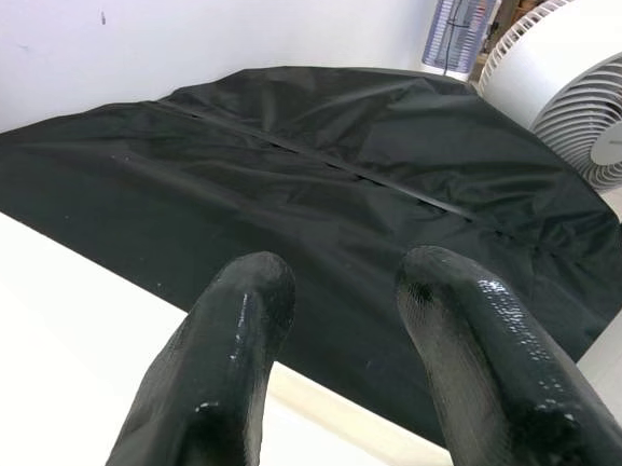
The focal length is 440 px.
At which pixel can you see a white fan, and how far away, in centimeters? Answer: column 574, row 80, 57.6 cm
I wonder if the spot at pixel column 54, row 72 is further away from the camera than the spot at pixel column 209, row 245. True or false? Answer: true
